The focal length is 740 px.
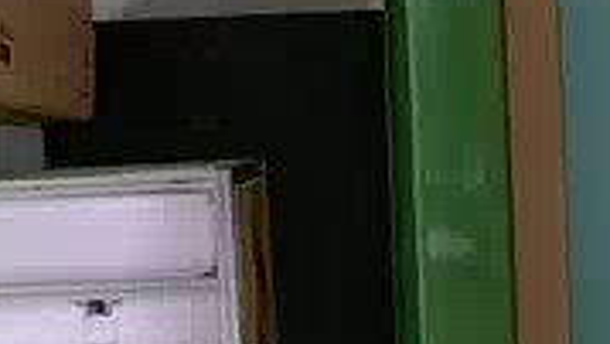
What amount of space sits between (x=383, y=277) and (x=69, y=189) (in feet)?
1.82

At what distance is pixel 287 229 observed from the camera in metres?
1.23

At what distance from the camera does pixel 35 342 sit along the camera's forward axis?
0.88 meters

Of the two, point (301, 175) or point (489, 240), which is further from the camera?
point (301, 175)

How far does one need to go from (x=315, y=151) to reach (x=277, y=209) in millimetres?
115

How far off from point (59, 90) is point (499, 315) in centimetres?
75.9

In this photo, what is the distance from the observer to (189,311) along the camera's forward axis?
0.87 m

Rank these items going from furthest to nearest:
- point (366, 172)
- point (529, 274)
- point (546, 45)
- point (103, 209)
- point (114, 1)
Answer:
point (114, 1)
point (366, 172)
point (103, 209)
point (529, 274)
point (546, 45)

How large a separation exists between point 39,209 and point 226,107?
0.44 metres

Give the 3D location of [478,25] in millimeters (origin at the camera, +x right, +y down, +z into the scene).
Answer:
(109, -91, 457)

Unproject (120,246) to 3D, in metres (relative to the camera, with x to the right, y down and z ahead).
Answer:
(-0.212, 0.088, 0.867)

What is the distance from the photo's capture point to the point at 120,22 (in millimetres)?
1268

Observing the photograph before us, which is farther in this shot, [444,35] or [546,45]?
[444,35]

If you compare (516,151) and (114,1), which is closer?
(516,151)

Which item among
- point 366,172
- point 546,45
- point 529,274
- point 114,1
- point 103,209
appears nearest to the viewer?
point 546,45

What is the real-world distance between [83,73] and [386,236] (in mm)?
537

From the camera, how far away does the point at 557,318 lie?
400 mm

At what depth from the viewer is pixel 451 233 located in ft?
1.50

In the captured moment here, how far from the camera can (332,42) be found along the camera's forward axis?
1.23 metres

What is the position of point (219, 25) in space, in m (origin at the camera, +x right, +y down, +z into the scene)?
(-0.139, -0.244, 1.252)

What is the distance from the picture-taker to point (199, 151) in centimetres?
125.0

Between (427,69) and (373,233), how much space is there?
77.7 centimetres

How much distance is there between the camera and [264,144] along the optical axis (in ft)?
4.06
